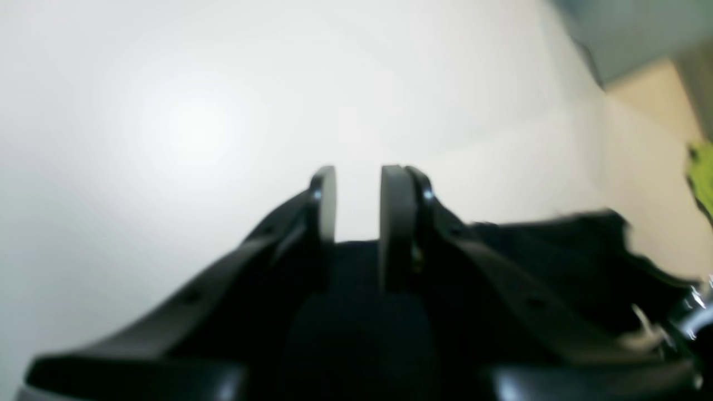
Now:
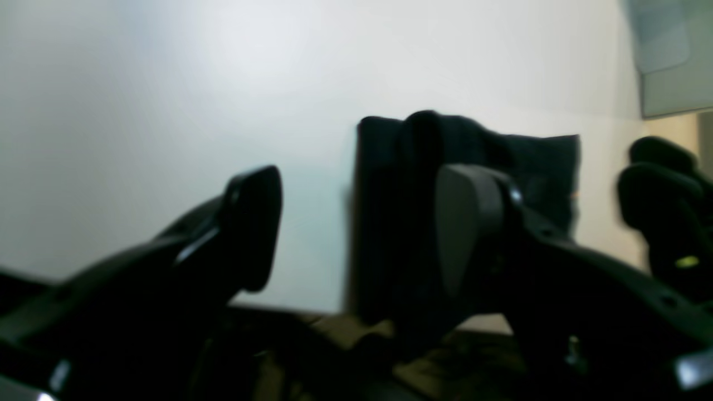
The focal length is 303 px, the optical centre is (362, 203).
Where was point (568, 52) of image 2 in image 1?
[486, 65]
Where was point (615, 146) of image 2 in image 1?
[582, 134]
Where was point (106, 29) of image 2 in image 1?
out of view
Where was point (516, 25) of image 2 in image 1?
[409, 70]
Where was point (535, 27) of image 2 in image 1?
[434, 59]
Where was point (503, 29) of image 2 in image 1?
[393, 83]
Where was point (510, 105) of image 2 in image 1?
[433, 162]
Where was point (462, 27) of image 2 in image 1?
[337, 108]
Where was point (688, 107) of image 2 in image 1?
[646, 61]
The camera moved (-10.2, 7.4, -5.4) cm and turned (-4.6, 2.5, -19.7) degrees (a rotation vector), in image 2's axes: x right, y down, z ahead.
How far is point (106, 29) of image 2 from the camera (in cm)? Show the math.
Match in image 1: out of view, so can't triangulate
Estimated depth ~ 15.5 cm
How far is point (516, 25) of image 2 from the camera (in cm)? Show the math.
Match in image 1: (409, 70)
Lens distortion: small
Without the rotation = (409, 70) rotated by (4.6, -2.5, 19.7) degrees = (445, 64)
Parallax in x = 445 - 516 = -71 px
Pixels from centre = 445 - 362 = 83 px
Depth = (focal length * move right - pixels from centre * move ahead) / parallax = (303 * (-10.2) - 83 * (-5.4)) / (-71) = (-3090.6 - (-448.2)) / (-71) = -2642.4 / (-71) = 37.2 cm
